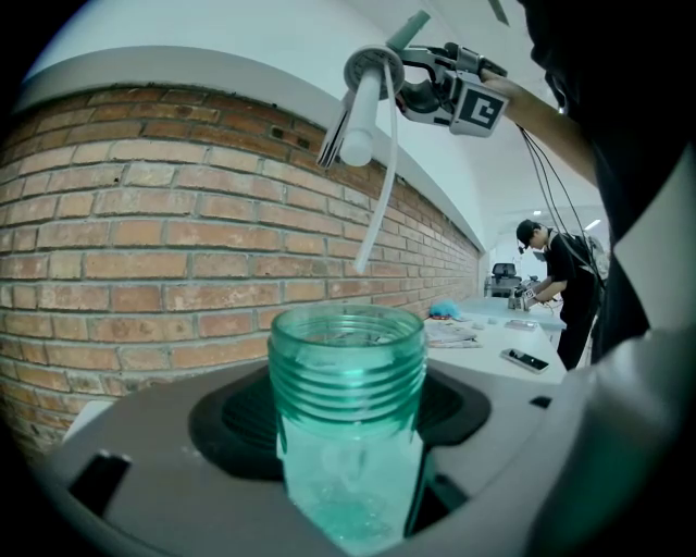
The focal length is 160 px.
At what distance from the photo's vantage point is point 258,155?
0.997 feet

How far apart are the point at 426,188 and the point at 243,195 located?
0.77m

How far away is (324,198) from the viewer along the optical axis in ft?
1.41

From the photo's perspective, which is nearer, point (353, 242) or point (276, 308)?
point (276, 308)

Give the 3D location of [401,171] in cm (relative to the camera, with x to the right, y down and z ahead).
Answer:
(22.5, -43.7, 57.5)

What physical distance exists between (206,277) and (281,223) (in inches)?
7.77

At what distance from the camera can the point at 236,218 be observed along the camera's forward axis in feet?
0.95

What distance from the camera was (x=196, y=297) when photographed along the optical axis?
0.804 ft

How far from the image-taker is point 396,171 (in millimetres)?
580

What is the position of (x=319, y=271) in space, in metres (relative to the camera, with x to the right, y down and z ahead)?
(-0.070, -0.020, 0.422)

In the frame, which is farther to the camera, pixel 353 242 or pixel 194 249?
pixel 353 242

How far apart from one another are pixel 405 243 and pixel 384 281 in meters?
0.23

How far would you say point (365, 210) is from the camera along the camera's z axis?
1.752 feet

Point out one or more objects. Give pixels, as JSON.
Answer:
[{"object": "teal spray bottle", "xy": [348, 434]}]

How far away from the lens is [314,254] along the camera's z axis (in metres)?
0.41

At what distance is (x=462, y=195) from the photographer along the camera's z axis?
87.9 cm

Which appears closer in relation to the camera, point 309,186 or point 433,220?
point 309,186

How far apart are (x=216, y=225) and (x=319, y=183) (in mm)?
283
